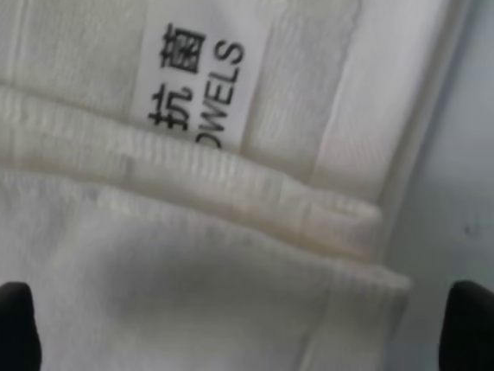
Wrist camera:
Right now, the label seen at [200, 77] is 5 cm from the gripper tips.
